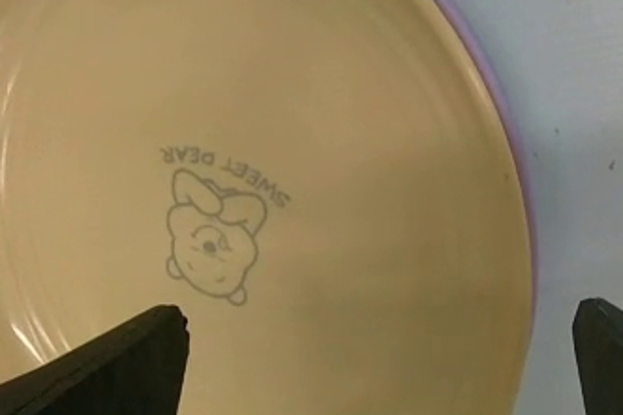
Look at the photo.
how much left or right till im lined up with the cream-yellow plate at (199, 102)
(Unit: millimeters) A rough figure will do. For the cream-yellow plate: 52 mm to the left.
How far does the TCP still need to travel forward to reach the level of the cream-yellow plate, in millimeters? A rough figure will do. The cream-yellow plate: 78 mm.
